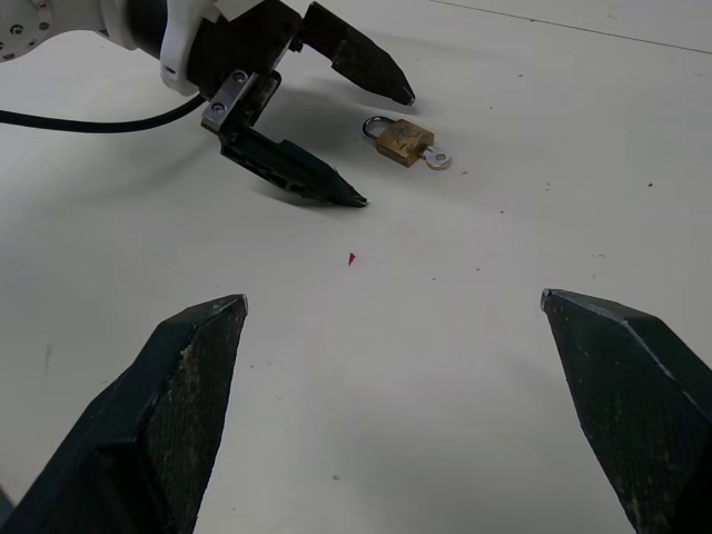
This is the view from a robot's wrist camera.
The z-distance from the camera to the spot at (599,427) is 8.0 cm.
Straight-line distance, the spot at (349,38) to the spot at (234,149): 9.5 cm.
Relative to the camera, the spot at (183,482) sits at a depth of 6.7 cm.
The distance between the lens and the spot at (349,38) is 24.7 cm.
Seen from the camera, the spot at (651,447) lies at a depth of 6.6 cm.
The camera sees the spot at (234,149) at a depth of 22.0 cm.
